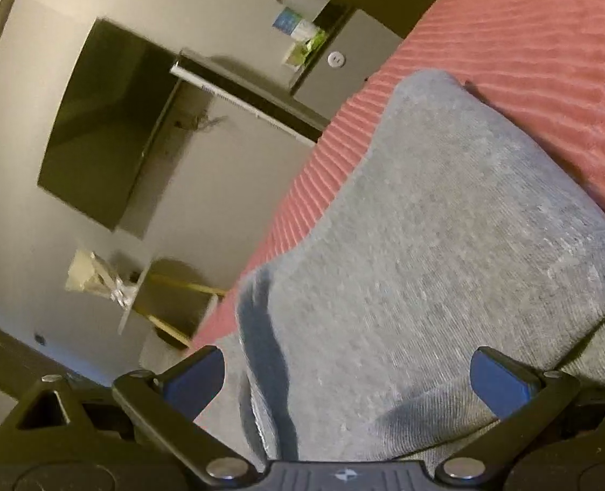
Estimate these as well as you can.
[INFO] pixel <269, 61> depth: 1.59 m
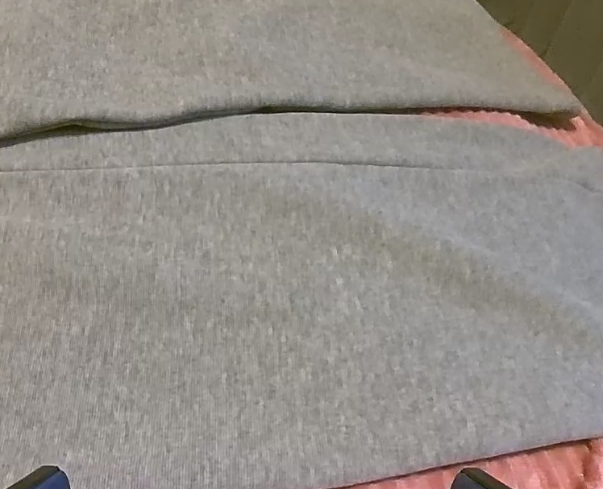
[INFO] pixel <154, 340> depth: 0.31 m
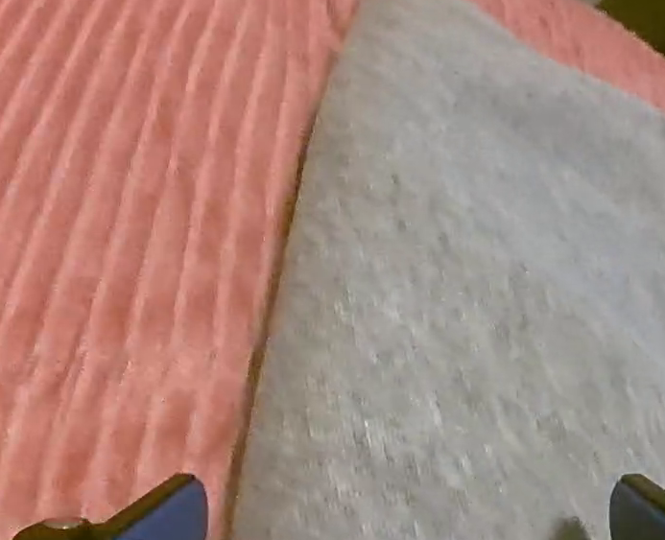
[INFO] pixel <125, 223> depth: 0.20 m
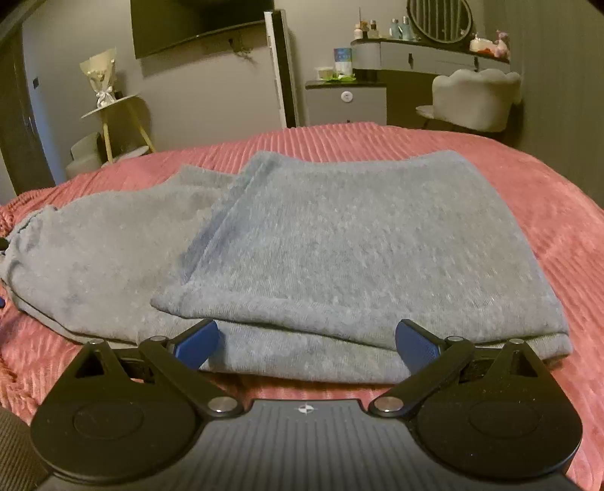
[INFO] pixel <358, 152> depth: 0.41 m
